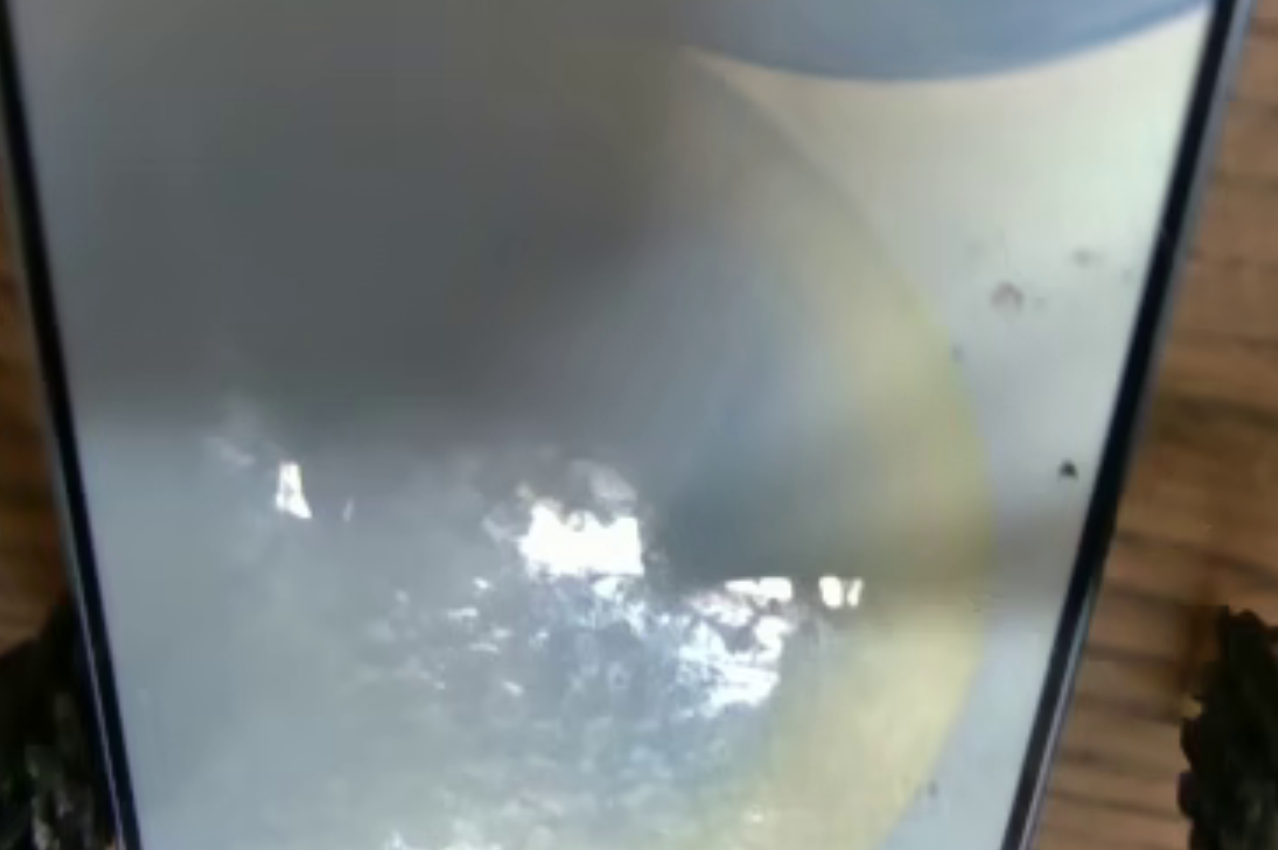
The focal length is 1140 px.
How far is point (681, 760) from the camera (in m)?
0.093
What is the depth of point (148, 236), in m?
0.077
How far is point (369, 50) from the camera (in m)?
0.072
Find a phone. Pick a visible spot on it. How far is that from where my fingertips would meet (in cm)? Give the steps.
Where the fingertips would meet: pixel (660, 687), depth ≈ 9.5 cm
Phone: pixel (617, 5), depth ≈ 7.1 cm
Forward = object depth - fingertip depth = 7.1 - 9.5 = -2.4 cm
Right of the fingertips ≈ -0.2 cm
Down from the fingertips ≈ -5.1 cm
Distance = sqrt(forward^2 + right^2 + down^2) = sqrt((-2.4)^2 + (-0.2)^2 + (-5.1)^2) = 5.6 cm
